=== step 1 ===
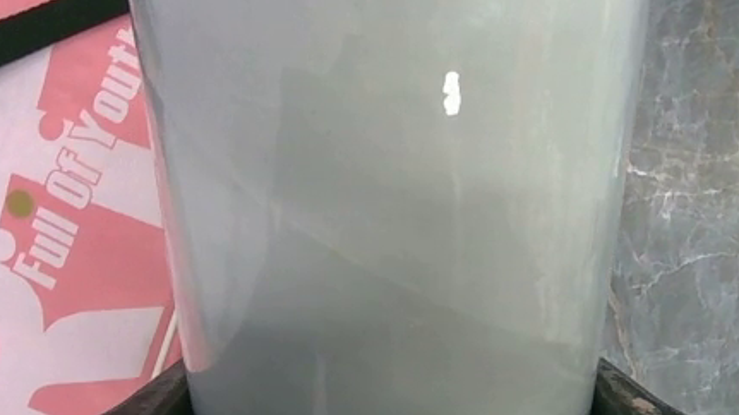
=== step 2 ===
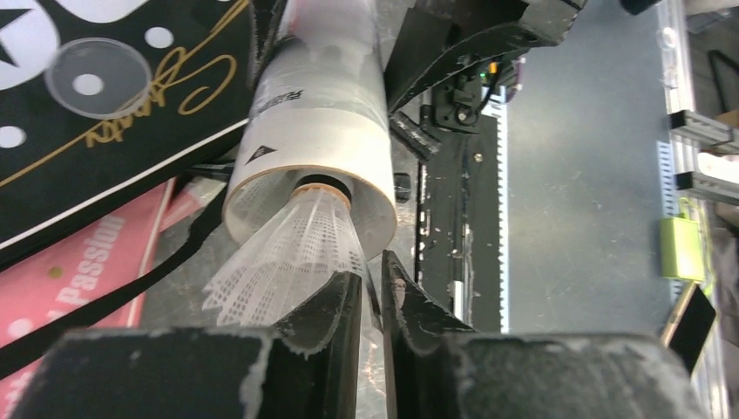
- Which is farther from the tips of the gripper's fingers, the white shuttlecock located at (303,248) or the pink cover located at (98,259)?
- The pink cover.
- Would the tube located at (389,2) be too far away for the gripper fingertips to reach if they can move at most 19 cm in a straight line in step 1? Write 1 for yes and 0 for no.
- 0
